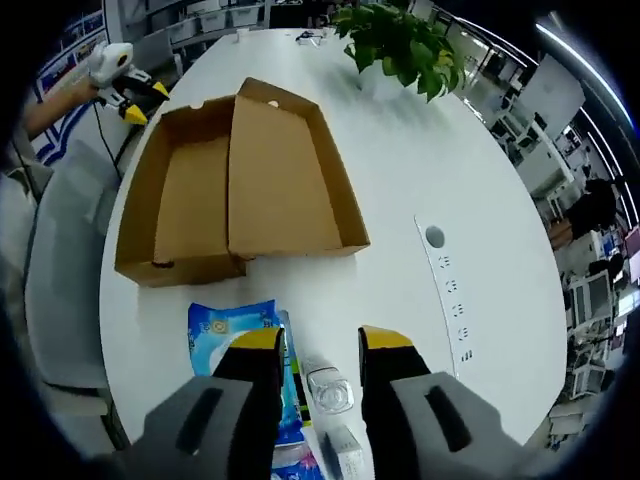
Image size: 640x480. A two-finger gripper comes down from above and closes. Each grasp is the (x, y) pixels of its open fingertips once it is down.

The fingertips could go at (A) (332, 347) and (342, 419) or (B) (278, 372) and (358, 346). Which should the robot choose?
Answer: A

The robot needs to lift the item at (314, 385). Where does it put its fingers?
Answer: [[297, 391], [355, 379]]

